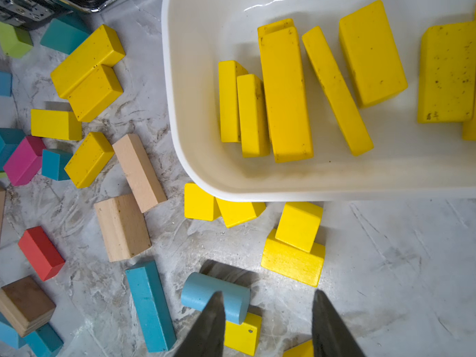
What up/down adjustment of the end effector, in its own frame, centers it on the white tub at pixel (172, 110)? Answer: 5.2 centimeters up
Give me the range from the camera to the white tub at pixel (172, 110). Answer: 15.9 centimeters
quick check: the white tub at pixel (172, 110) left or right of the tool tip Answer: left
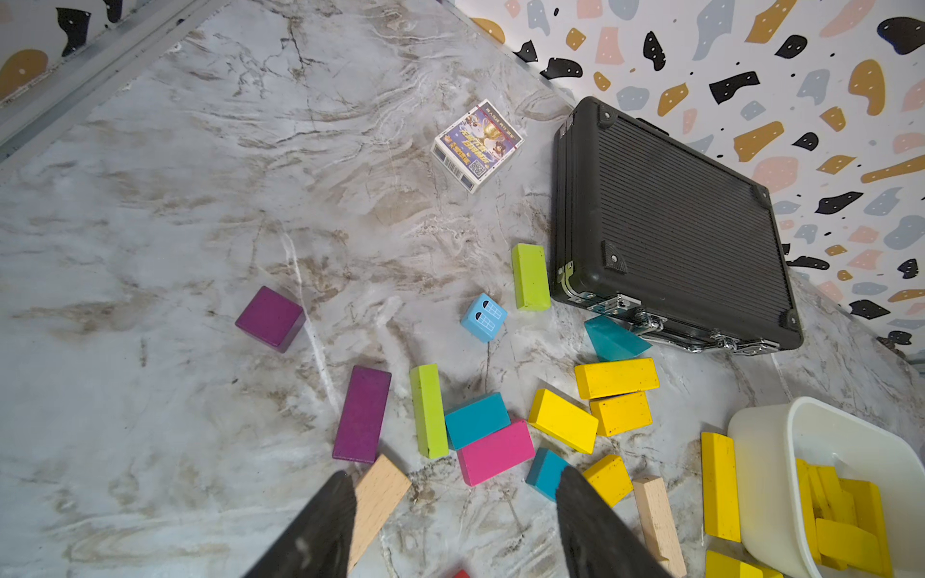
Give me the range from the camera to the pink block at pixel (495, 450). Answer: 25.4 centimeters
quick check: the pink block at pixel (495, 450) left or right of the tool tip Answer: right
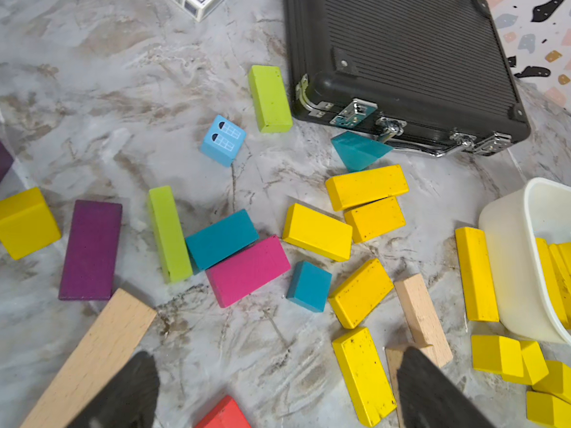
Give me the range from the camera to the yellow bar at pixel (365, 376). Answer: 25.4 centimeters
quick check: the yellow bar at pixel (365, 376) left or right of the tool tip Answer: right
